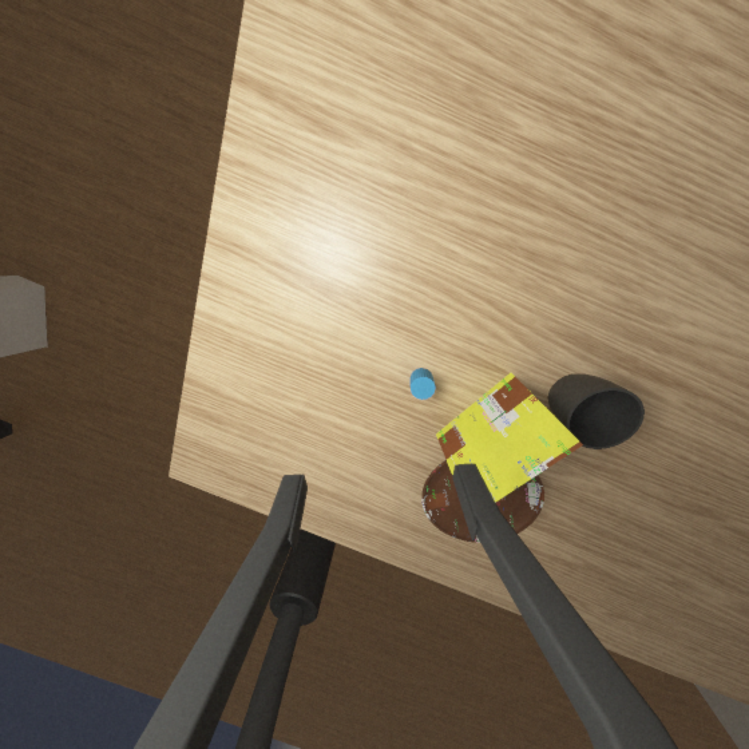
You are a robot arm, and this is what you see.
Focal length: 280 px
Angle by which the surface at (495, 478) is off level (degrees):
74
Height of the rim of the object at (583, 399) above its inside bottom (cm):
5.5
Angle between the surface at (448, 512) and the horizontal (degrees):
2
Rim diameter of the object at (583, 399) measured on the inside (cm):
6.3
